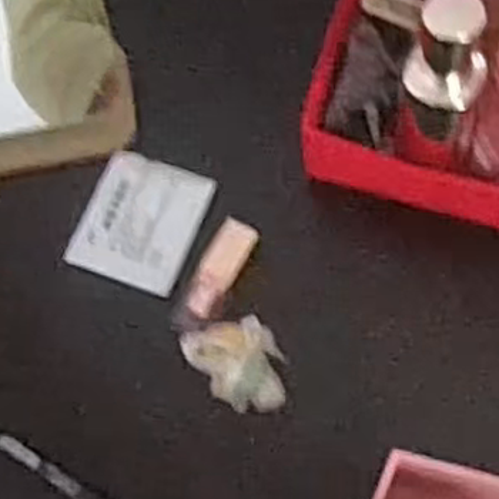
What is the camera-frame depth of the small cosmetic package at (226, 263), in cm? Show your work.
Edge pixels: (247, 224), (191, 317)
True size across the line of sight: about 6.7 cm
Size in pixels = sqrt((247 - 191)^2 + (317 - 224)^2) = 109 px
Focal length: about 980 px
Depth = focal length * true size / size in pixels = 980 * 6.7 / 109 = 60.2 cm
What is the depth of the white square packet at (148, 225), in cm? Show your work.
Edge pixels: (165, 163), (114, 281)
True size across the line of sight: about 8.3 cm
Size in pixels = sqrt((165 - 114)^2 + (281 - 163)^2) = 129 px
Depth = focal length * true size / size in pixels = 980 * 8.3 / 129 = 63.1 cm
